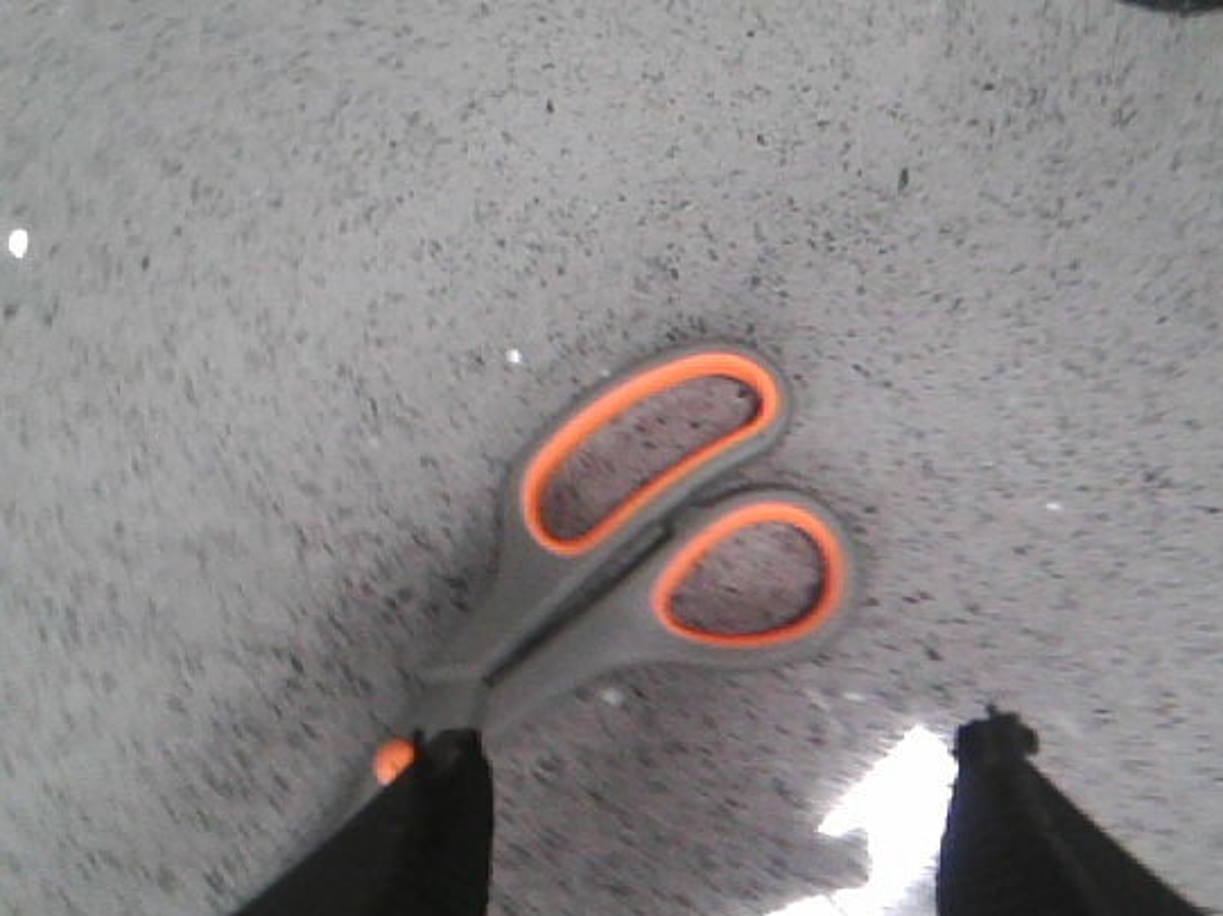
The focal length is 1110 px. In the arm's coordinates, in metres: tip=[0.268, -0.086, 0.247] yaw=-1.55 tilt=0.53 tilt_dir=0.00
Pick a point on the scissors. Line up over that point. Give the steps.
Scissors: at (577, 609)
Where the gripper would land: (695, 747)
Gap right in the picture: about -0.027 m
Gap up in the picture: about 0.031 m
Picture right, in the arm's axes = (cos(yaw), sin(yaw)) = (cos(-1.55), sin(-1.55)) = (0.021, -1.000)
Picture up, in the arm's axes = (-sin(yaw), cos(yaw)) = (1.000, 0.021)
Move = gap right * picture right + gap up * picture up = -0.027 * (0.021, -1.000) + 0.031 * (1.000, 0.021) = (0.030, 0.028) m
New position = tip + move = (0.268, -0.086) + (0.030, 0.028) = (0.298, -0.058) m
Distance to move = sqrt(0.030^2 + 0.028^2) = 0.041 m
Lined up before moving (within 0.02 m)? 0.041 >= 0.02, so no
